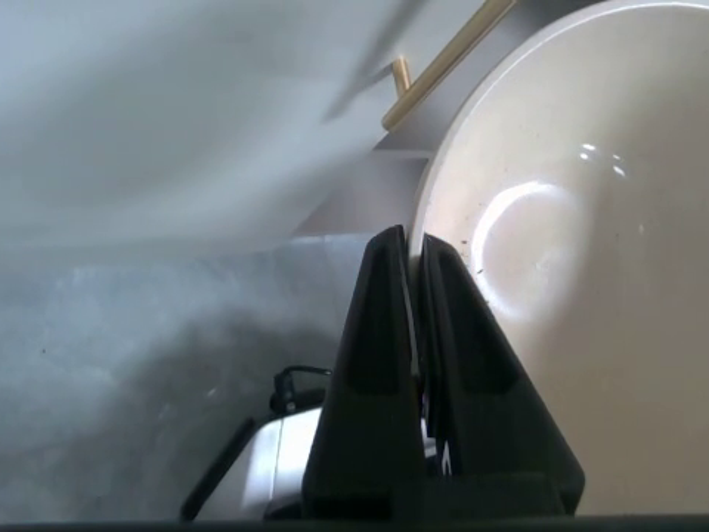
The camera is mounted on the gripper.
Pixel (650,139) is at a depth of 15.8 cm.
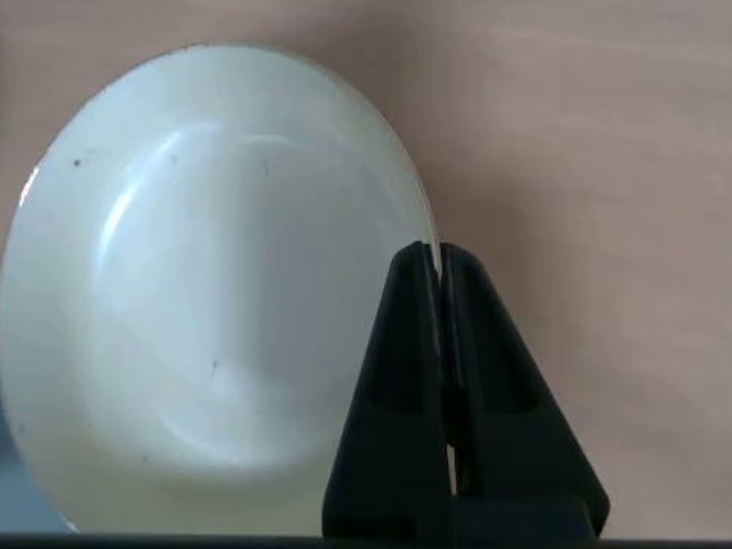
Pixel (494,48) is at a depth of 23.7 cm.
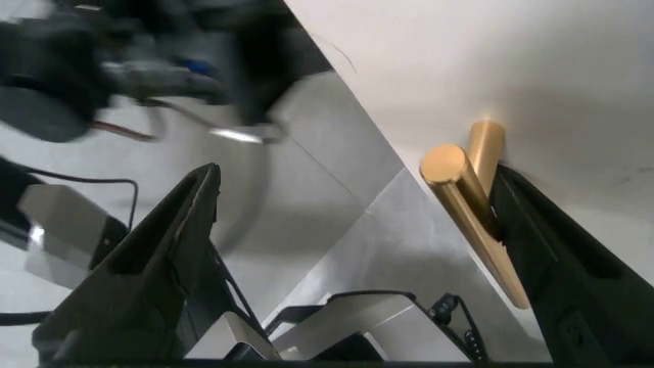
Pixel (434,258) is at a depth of 81.1 cm.
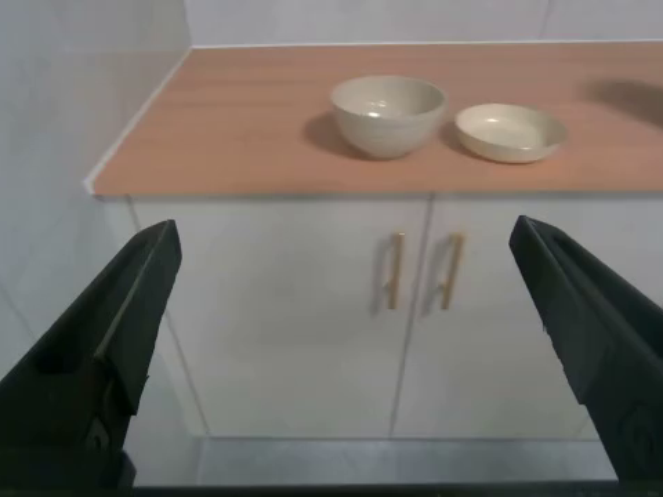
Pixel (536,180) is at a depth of 54.3 cm.
